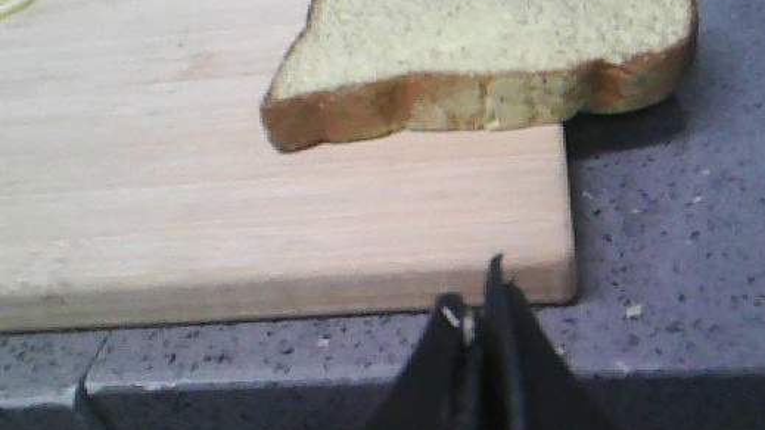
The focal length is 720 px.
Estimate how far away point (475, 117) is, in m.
0.227
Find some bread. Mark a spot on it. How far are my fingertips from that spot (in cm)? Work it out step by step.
Where the fingertips would meet: pixel (485, 347), depth ≈ 11.7 cm
Bread: pixel (538, 33), depth ≈ 24.0 cm
Ahead = object depth - fingertip depth = 24.0 - 11.7 = 12.3 cm
Right of the fingertips ≈ 2.1 cm
Down from the fingertips ≈ -7.0 cm
Total distance = √(ahead² + right² + down²) = √(12.3² + 2.1² + (-7.0)²) = 14.3 cm
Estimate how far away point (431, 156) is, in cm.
22.0
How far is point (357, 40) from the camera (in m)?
0.252
